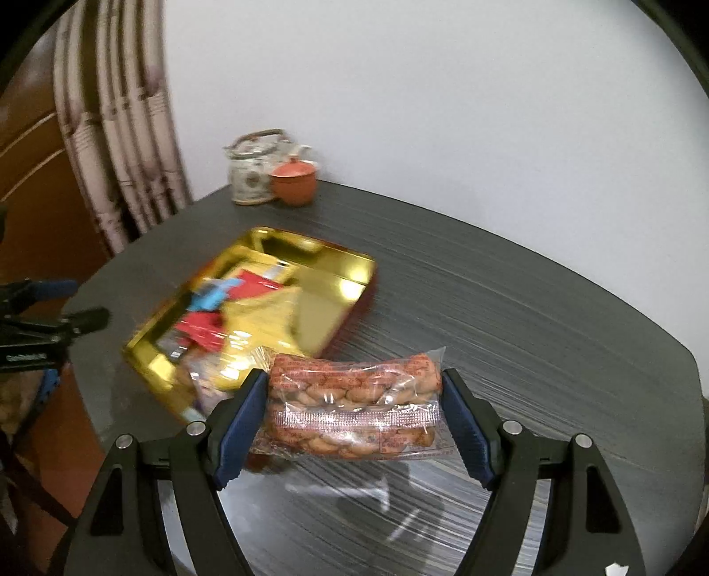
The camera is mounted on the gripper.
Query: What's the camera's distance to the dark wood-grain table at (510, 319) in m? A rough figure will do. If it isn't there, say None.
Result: 0.29
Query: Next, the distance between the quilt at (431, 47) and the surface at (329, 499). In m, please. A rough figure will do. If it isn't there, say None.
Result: None
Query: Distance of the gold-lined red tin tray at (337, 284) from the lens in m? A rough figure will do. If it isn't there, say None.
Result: 0.33
